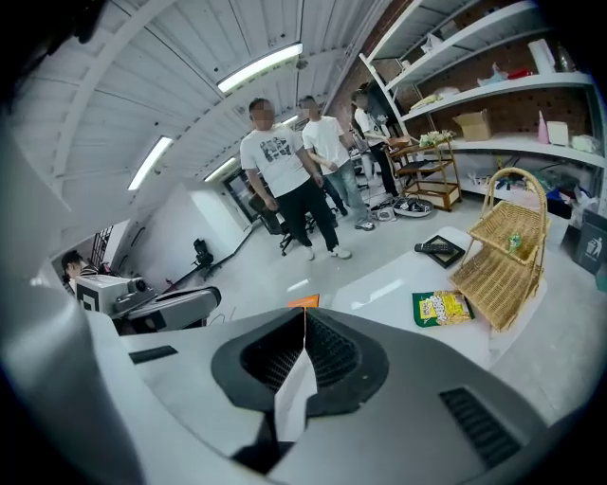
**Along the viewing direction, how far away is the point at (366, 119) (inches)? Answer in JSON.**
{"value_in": 54.6}

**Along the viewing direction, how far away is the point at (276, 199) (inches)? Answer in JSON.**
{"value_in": 49.5}

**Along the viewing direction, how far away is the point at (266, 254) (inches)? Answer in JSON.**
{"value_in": 109.9}

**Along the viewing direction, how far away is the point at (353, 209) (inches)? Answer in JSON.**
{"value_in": 66.6}

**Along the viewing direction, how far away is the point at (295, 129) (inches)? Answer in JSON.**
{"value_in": 186.9}

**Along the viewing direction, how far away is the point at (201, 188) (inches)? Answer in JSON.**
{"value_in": 156.5}

